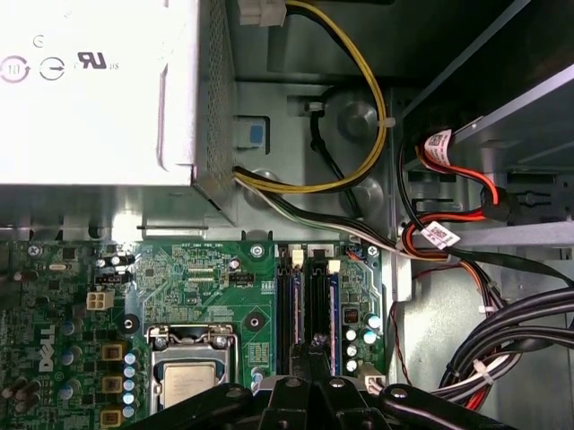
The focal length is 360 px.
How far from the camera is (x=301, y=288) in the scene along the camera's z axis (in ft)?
0.699

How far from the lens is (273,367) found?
21.6cm

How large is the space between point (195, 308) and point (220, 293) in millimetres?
17

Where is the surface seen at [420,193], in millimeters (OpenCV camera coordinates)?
(89, -17, 238)

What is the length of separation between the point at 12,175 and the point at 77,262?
0.504 ft

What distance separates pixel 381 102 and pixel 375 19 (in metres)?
0.039

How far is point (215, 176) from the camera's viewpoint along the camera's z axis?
12.3cm

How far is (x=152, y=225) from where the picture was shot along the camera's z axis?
218mm

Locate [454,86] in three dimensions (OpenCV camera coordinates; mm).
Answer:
(84, -66, 176)

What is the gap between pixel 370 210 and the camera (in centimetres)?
24.0

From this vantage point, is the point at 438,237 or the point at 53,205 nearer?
the point at 53,205

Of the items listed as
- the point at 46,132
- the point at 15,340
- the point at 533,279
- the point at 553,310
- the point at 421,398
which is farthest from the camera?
the point at 15,340

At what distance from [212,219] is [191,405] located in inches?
3.65

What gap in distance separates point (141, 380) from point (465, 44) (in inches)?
10.26

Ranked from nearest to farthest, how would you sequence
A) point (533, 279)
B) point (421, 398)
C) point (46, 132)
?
point (46, 132)
point (421, 398)
point (533, 279)

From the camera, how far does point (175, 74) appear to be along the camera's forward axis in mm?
82

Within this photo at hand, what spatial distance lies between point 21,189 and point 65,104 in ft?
0.078

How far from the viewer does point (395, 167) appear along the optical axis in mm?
239

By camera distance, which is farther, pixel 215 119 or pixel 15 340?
pixel 15 340

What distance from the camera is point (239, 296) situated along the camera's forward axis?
0.716 feet

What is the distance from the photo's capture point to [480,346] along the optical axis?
175 mm

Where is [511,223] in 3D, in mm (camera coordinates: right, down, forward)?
(100, 2, 156)

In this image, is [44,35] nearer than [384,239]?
Yes
